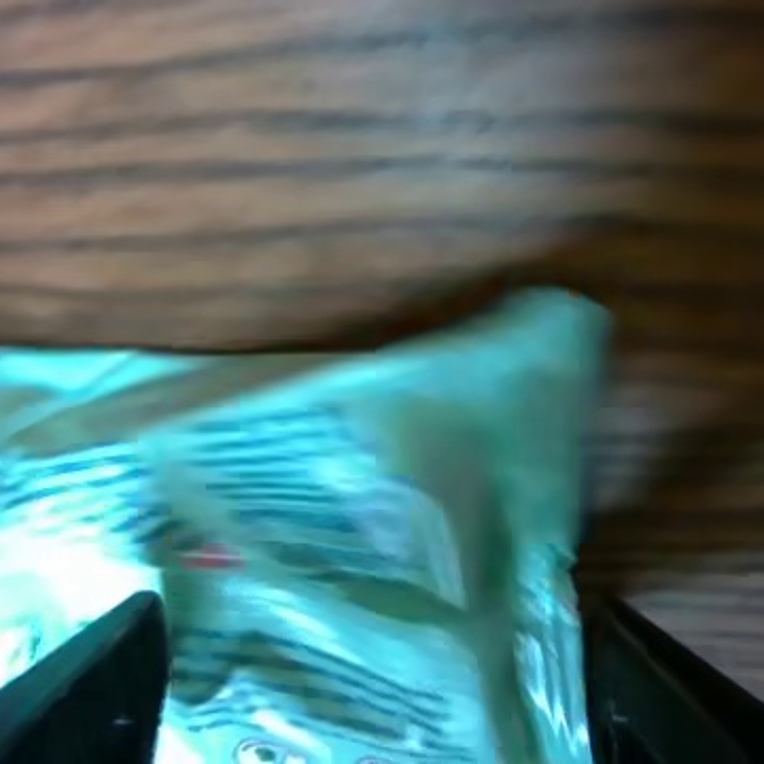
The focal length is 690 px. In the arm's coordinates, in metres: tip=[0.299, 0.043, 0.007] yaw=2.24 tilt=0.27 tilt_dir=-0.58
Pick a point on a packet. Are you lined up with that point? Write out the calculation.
Packet: pixel (321, 491)
Where the gripper would land: (371, 621)
Offset right in the picture ~ -0.007 m
Offset up in the picture ~ 0.020 m
Picture right, in the arm's axes = (cos(yaw), sin(yaw)) = (cos(2.24), sin(2.24)) = (-0.620, 0.784)
Picture up, in the arm's axes = (-sin(yaw), cos(yaw)) = (-0.784, -0.620)
Move = offset right * picture right + offset up * picture up = -0.007 * (-0.620, 0.784) + 0.020 * (-0.784, -0.620) = (-0.011, -0.018) m
Target = tip + move = (0.299, 0.043) + (-0.011, -0.018) = (0.288, 0.025) m
Length of the move = sqrt((-0.011)**2 + (-0.018)**2) = 0.021 m
Lined up (within 0.02 m)? 0.021 >= 0.02, so no
